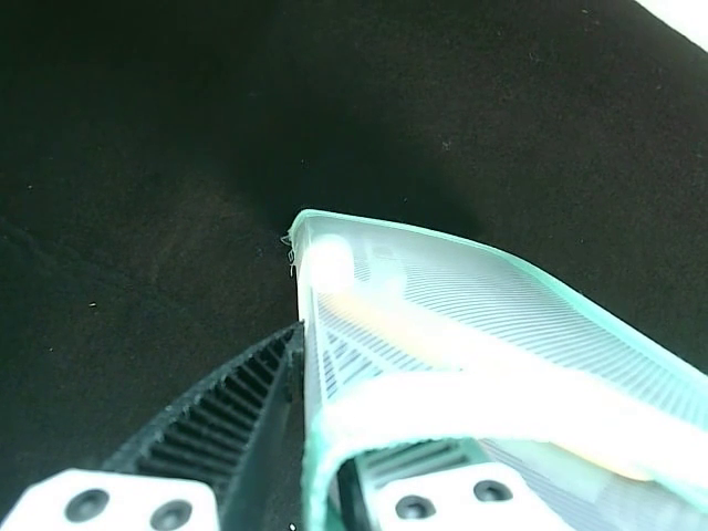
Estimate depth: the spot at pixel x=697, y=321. About 9.9 in from the camera.
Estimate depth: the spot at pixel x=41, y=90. About 8.1 in from the camera.
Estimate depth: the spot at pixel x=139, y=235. About 8.5 in from the camera.
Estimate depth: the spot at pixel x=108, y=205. About 8.4 in from the camera.
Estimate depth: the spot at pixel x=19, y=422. About 8.6 in from the camera.
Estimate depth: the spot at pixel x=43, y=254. About 8.4 in from the camera.
